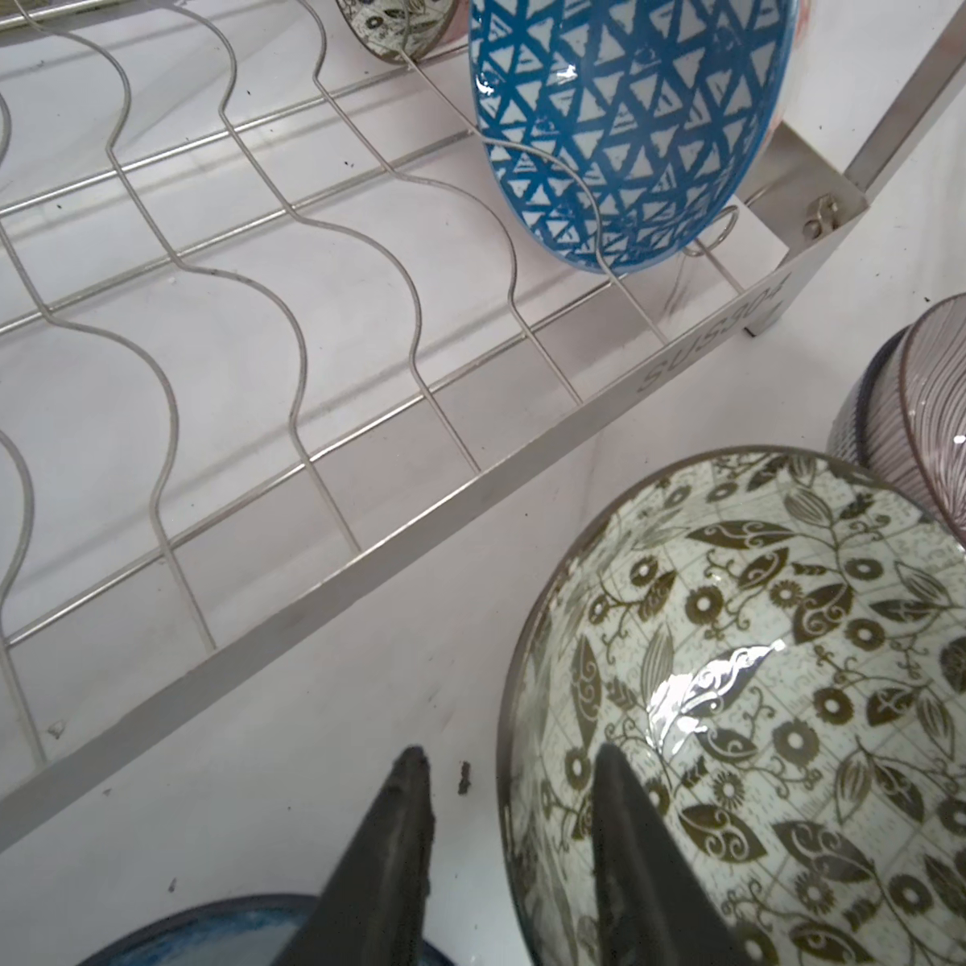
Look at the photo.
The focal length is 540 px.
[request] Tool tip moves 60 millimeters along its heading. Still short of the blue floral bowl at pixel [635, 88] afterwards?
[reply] Yes
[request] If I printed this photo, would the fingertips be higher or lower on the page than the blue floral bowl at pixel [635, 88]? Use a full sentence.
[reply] In the photo, the fingertips appear lower than the blue floral bowl at pixel [635, 88].
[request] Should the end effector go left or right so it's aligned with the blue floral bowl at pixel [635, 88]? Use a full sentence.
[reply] To grasp the blue floral bowl at pixel [635, 88], the jaws have to slide right.
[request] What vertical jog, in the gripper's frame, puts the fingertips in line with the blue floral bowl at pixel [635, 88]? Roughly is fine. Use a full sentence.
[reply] In the gripper's own frame, the blue floral bowl at pixel [635, 88]'s up/down displacement from the approach line is 111 millimeters up.
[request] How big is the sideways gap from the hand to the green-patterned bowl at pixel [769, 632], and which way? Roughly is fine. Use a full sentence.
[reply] Laterally, the green-patterned bowl at pixel [769, 632] lies away from the gripper tips by 73 millimeters right.
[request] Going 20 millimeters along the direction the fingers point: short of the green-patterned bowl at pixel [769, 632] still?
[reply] Yes
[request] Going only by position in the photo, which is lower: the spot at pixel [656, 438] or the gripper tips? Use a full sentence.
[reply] In the photo, the gripper tips appear lower than the spot at pixel [656, 438].
